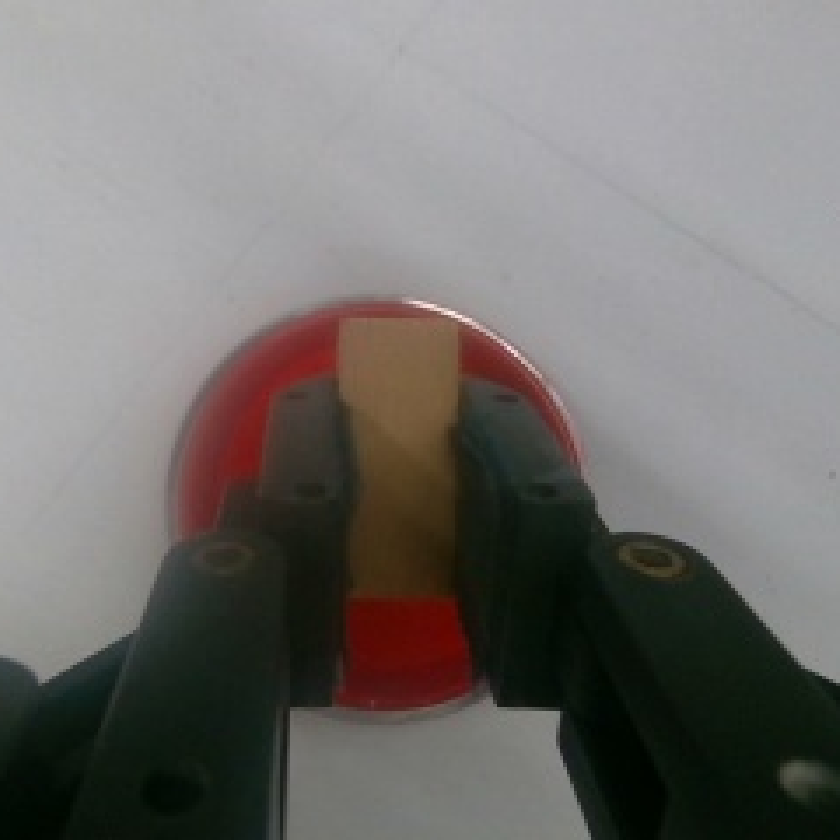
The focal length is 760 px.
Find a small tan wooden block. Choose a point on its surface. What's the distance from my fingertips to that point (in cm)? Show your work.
Where the fingertips would meet: pixel (391, 464), depth ≈ 11.2 cm
Small tan wooden block: pixel (397, 351), depth ≈ 10.2 cm
Ahead = object depth - fingertip depth = 10.2 - 11.2 = -1.0 cm
Right of the fingertips ≈ 0.0 cm
Down from the fingertips ≈ -1.6 cm
Distance = sqrt(ahead^2 + right^2 + down^2) = sqrt((-1.0)^2 + 0.0^2 + (-1.6)^2) = 1.9 cm
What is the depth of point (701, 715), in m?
0.053
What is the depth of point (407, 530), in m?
0.098
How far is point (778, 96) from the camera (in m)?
0.179
